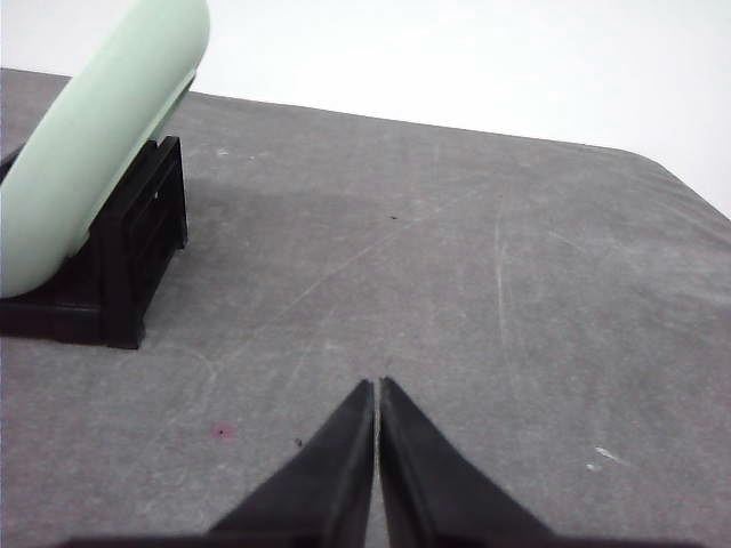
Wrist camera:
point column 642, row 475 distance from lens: 26.3 centimeters.
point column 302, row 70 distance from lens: 66.4 centimeters.
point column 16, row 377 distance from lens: 25.7 centimeters.
